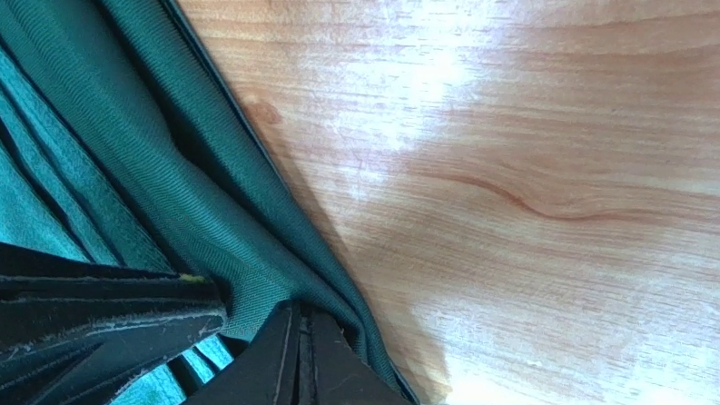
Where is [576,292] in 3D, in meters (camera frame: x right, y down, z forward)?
(0.040, 0.017, 0.113)

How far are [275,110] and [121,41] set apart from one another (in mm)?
42

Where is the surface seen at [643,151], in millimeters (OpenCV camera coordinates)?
(43, -8, 94)

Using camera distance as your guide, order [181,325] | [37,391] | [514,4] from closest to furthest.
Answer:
1. [514,4]
2. [37,391]
3. [181,325]

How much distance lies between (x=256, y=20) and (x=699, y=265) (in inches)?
3.48

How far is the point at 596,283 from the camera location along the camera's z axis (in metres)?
0.110

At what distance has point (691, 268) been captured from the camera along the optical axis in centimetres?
10.1

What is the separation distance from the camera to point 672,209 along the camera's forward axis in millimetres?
97

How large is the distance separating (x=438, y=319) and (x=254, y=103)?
0.205 ft

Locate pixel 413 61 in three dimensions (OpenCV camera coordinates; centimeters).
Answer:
(0.9, -2.4, 10.3)

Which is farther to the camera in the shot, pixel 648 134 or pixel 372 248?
pixel 372 248

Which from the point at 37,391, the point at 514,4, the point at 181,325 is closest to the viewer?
the point at 514,4

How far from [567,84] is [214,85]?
71 mm

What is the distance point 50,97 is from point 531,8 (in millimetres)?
120

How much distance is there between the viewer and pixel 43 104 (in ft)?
0.491

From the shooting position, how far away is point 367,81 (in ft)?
0.359

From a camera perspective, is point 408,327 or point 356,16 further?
point 408,327

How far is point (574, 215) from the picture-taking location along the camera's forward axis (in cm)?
10.5

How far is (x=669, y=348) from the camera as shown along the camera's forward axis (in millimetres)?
110

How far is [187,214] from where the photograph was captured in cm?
14.4

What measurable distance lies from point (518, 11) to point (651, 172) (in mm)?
32

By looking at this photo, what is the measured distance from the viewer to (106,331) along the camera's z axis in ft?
0.408

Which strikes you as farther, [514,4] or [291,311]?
[291,311]
